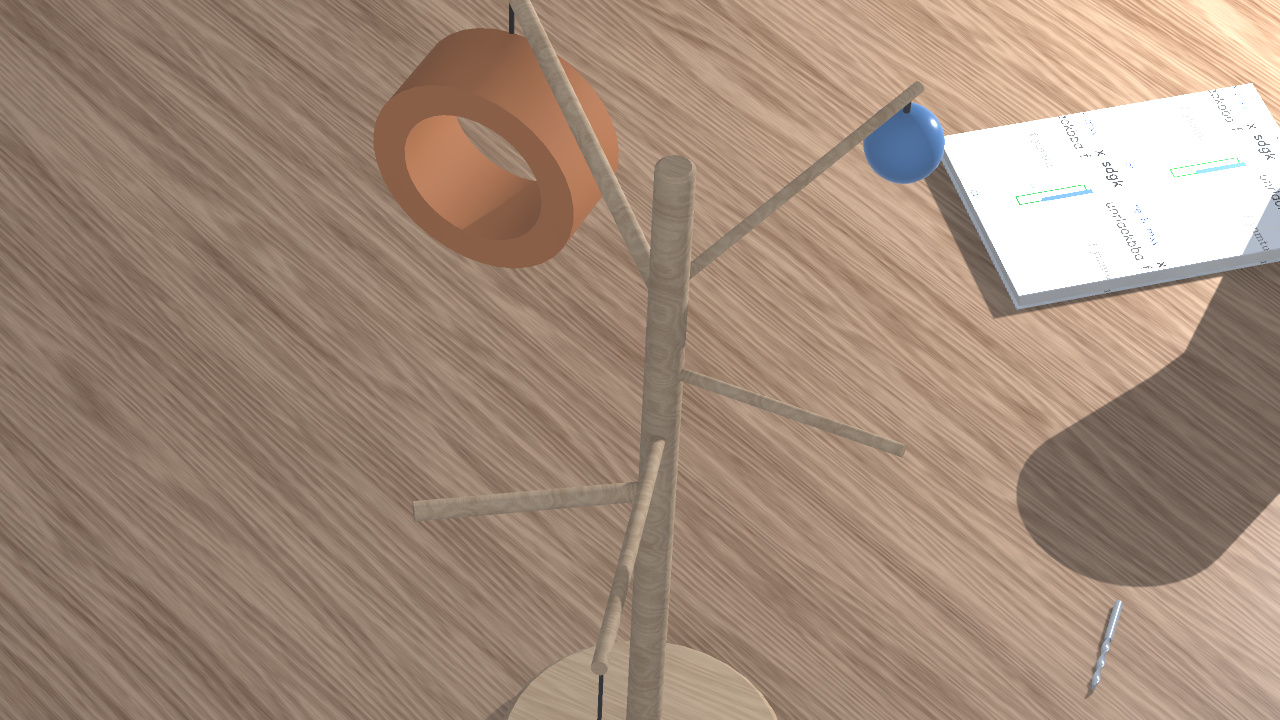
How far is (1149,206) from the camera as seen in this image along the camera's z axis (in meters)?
2.168

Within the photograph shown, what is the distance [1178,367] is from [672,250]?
0.598 metres

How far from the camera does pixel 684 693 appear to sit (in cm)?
188.6

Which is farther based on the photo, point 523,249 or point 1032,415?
point 1032,415

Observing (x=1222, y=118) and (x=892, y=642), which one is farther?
(x=1222, y=118)

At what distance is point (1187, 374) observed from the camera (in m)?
2.085

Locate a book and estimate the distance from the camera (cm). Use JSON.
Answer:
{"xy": [1123, 194], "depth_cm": 217.5}

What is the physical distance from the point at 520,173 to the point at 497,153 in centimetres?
2.3

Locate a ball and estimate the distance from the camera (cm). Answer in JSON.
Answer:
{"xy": [906, 146], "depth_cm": 167.9}

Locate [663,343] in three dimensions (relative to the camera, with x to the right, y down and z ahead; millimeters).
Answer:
(11, -8, 1623)

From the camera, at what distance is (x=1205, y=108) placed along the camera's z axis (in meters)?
2.234

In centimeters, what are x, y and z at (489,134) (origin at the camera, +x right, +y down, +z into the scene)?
(-9.5, -14.3, 221.1)

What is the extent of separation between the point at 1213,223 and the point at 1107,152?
87mm

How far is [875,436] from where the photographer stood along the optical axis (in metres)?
1.610

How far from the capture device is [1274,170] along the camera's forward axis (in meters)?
2.195

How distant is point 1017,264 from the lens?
83.80 inches

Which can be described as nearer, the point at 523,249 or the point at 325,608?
the point at 523,249

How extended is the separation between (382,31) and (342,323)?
10.53 inches

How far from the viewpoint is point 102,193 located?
2.161 m
